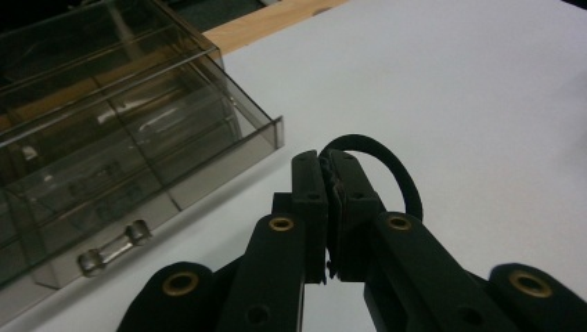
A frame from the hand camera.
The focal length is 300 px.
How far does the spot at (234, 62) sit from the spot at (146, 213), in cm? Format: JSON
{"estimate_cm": 25}
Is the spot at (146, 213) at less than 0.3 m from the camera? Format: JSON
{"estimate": true}
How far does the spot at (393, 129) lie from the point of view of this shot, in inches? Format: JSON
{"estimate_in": 12}
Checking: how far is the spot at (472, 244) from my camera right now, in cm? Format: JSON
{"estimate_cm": 23}
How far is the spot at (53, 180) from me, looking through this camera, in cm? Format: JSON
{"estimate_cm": 19}
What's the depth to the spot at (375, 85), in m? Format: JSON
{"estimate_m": 0.33}
